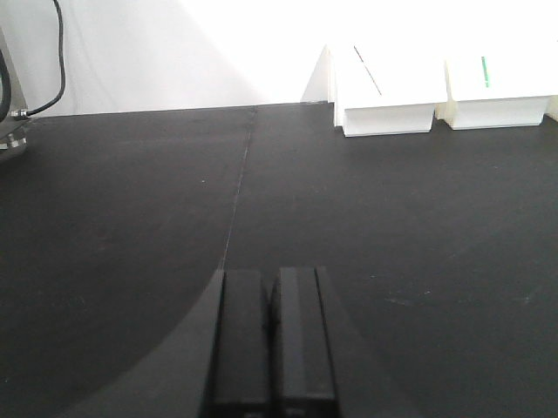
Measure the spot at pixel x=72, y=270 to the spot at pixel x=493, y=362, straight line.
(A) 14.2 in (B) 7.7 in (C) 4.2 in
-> (A) 14.2 in
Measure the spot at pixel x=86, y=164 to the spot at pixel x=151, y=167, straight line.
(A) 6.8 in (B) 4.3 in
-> (B) 4.3 in
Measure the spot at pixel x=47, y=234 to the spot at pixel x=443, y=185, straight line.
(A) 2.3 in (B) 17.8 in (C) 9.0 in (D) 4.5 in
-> (B) 17.8 in
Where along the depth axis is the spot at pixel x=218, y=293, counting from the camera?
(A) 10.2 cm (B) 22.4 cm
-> (A) 10.2 cm
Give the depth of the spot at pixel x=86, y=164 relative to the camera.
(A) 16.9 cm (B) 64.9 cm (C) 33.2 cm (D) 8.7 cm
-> (B) 64.9 cm
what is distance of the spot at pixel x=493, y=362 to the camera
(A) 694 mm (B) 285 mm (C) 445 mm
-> (B) 285 mm
